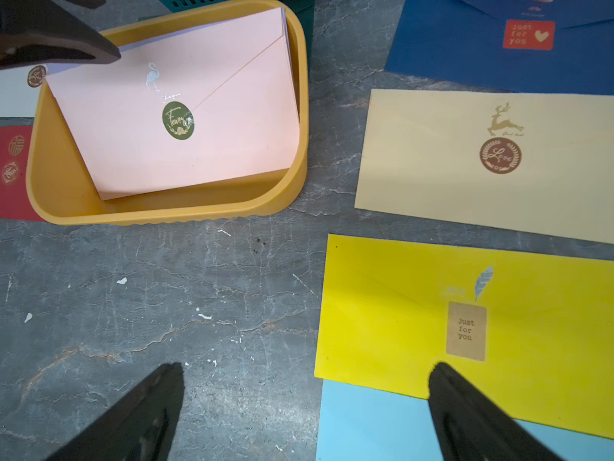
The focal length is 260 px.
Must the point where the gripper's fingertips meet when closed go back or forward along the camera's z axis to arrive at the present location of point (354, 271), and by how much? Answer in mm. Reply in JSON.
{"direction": "forward", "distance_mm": 124}

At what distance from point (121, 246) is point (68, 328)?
93 mm

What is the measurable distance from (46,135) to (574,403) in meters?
0.463

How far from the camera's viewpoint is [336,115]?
0.812ft

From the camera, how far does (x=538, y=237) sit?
0.200 m

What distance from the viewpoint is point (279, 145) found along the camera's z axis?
227 millimetres

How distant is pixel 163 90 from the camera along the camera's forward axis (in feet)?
0.724

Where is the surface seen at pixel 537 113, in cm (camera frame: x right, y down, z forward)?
(19.1, -9.1, 21.5)

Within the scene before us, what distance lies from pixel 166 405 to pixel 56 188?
0.249 metres

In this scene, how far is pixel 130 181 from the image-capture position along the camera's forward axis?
257 millimetres

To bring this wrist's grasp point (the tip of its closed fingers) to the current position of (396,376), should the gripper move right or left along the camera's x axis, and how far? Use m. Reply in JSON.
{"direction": "right", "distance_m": 0.070}

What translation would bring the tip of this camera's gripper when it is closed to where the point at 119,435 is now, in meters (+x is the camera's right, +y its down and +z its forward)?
(-0.047, -0.002, -0.031)

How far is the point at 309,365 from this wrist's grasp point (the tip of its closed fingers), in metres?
0.130

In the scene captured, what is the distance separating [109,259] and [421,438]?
32.1 cm

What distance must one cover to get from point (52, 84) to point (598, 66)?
468 mm

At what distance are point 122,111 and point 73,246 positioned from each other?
0.497ft

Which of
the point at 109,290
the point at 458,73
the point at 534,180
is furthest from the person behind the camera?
the point at 109,290

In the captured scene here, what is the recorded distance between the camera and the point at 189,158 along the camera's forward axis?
9.51 inches

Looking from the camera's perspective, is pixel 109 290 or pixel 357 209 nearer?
pixel 357 209

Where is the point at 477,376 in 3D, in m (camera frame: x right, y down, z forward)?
(0.126, 0.100, 0.192)

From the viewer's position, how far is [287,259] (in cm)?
23.3

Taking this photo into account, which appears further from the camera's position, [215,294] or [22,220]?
[22,220]

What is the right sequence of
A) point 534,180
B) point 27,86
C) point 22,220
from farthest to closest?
point 27,86, point 22,220, point 534,180

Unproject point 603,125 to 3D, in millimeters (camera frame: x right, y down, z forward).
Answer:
(234, -77, 205)

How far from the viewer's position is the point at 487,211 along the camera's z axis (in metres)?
0.209

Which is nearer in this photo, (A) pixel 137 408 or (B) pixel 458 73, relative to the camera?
(A) pixel 137 408

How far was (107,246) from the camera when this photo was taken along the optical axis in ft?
0.883
